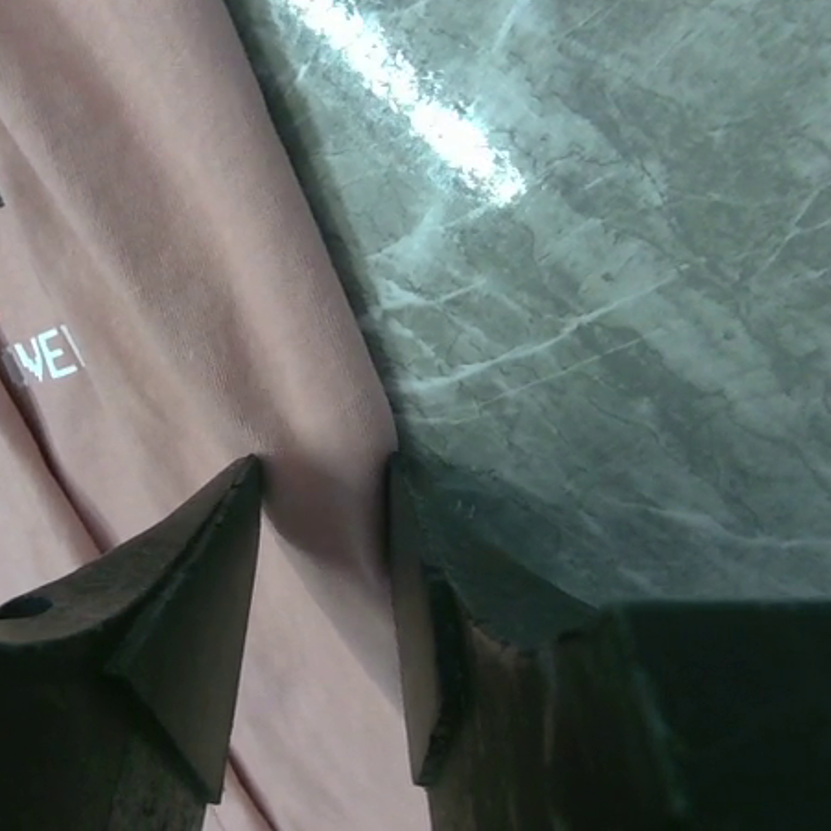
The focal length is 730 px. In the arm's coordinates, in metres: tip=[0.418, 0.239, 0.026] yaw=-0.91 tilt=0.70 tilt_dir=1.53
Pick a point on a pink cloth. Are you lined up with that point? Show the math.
Pink cloth: at (135, 323)
Where the gripper would land if lowered straight down: (321, 474)
Gap right in the picture ≈ -0.049 m
Gap up in the picture ≈ 0.024 m
Picture right, in the arm's axes = (cos(yaw), sin(yaw)) = (cos(-0.91), sin(-0.91)) = (0.614, -0.790)
Picture up, in the arm's axes = (-sin(yaw), cos(yaw)) = (0.790, 0.614)
Move = gap right × picture right + gap up × picture up = -0.049 × (0.614, -0.790) + 0.024 × (0.790, 0.614) = (-0.011, 0.053) m
Goal = tip + move = (0.418, 0.239) + (-0.011, 0.053) = (0.407, 0.292) m
Length of the move = √((-0.011)² + 0.053²) = 0.054 m
Lined up (within 0.02 m)? 0.054 ≥ 0.02, so no
